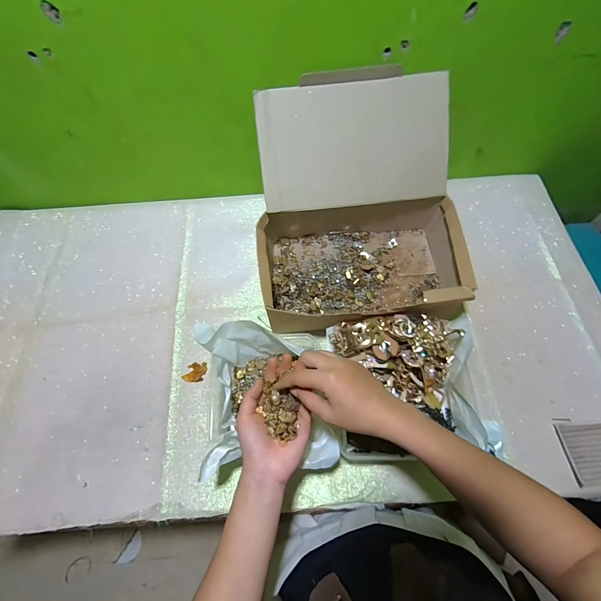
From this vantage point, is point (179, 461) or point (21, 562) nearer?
point (179, 461)

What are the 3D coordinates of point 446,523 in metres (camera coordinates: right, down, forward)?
(0.181, 0.276, 0.390)

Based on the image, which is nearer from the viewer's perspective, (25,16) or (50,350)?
(25,16)

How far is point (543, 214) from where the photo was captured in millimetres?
624

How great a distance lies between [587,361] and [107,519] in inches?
30.37

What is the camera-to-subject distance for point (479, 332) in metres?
0.54

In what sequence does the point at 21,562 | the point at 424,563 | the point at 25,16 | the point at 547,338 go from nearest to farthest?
the point at 424,563 < the point at 25,16 < the point at 547,338 < the point at 21,562

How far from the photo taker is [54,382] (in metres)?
0.54

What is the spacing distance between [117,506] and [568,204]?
1.20 meters

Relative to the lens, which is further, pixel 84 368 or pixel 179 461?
pixel 84 368

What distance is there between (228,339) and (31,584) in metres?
1.20

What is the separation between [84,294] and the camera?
23.83 inches

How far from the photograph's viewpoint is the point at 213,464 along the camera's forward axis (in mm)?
405

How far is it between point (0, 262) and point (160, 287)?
12.99 inches

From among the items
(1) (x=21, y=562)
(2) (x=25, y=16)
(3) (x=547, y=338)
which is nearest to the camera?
(2) (x=25, y=16)

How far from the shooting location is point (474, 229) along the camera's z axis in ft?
2.09

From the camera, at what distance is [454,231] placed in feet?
1.73

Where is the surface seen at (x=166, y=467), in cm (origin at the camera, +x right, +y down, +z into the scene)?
(-20.3, 25.3, 47.8)

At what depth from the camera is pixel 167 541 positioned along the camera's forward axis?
3.405 ft

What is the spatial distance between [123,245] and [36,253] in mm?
171

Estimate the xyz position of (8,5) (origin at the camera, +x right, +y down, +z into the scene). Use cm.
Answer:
(-36.6, -36.9, 39.4)

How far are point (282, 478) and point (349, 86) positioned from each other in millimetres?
569

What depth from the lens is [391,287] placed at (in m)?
0.59
